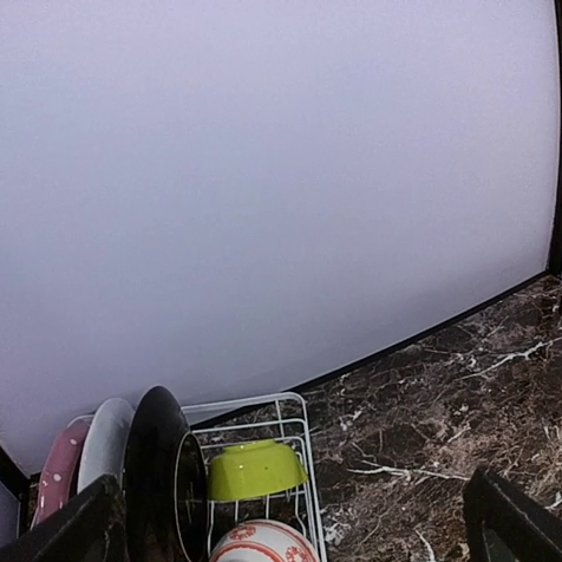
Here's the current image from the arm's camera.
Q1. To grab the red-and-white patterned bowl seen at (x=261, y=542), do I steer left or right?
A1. left

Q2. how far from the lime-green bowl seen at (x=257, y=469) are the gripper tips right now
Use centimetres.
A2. 30.3 cm

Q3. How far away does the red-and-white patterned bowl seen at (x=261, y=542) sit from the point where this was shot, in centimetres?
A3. 30.2 cm

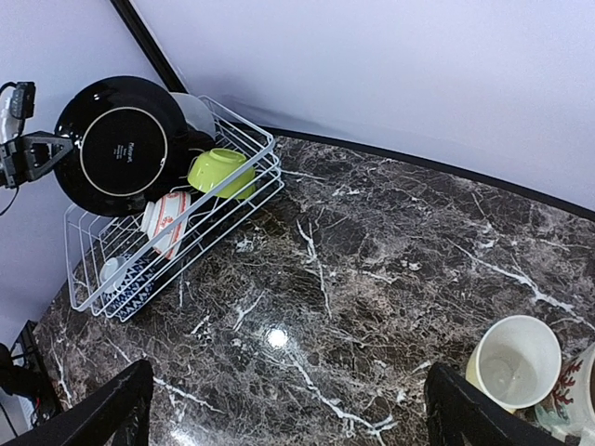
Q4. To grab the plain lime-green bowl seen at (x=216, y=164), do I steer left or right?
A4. left

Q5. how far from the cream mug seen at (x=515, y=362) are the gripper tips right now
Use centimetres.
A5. 29.6 cm

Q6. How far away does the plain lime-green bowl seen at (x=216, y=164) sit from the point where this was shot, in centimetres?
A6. 45.5 cm

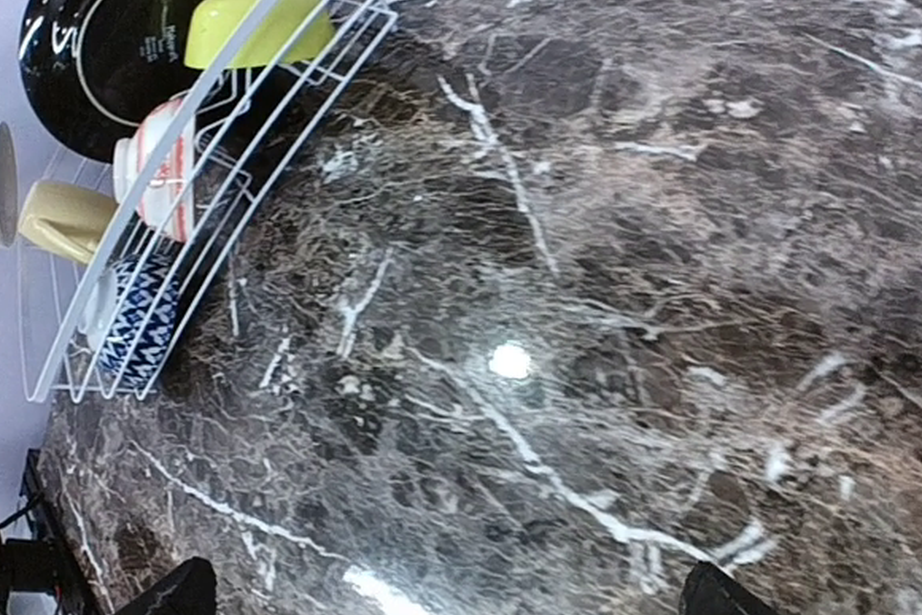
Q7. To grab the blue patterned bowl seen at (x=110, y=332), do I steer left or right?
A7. left

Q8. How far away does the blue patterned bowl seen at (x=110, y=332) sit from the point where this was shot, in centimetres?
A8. 36.3 cm

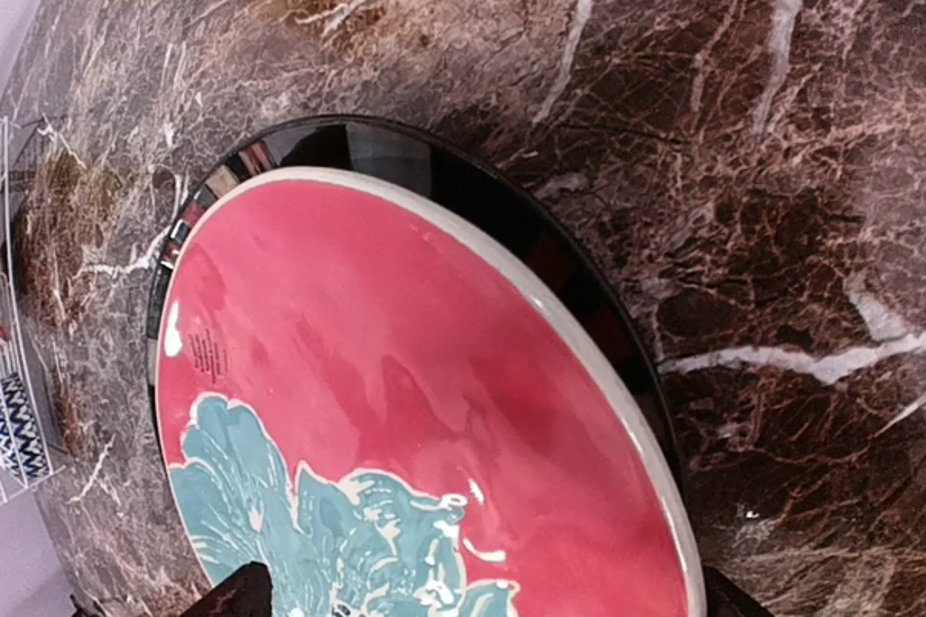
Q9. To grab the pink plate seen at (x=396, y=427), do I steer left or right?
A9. left

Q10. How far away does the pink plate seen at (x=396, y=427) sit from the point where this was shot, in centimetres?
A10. 13.4 cm

